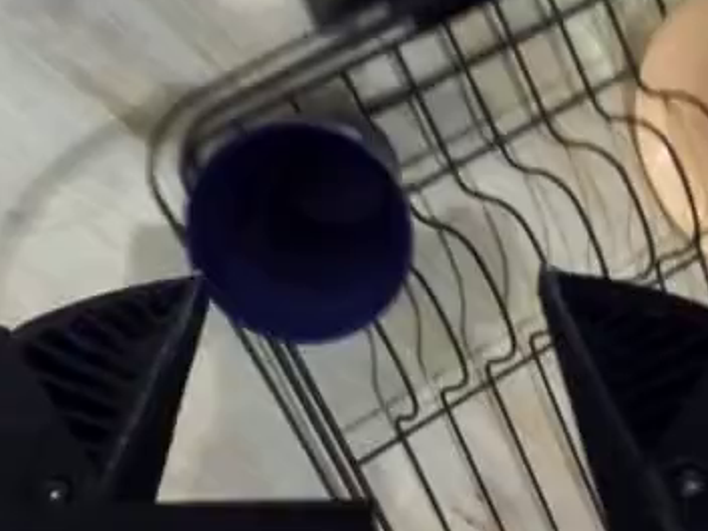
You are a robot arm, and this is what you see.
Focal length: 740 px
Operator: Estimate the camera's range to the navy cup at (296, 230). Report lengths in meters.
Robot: Approximately 0.333 m.
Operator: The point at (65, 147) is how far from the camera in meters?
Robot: Approximately 0.327 m.
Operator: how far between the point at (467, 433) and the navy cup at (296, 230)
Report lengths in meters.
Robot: Approximately 0.157 m.
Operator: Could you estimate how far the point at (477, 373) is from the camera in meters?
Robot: Approximately 0.401 m.
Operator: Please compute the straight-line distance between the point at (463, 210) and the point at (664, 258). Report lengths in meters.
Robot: Approximately 0.127 m.
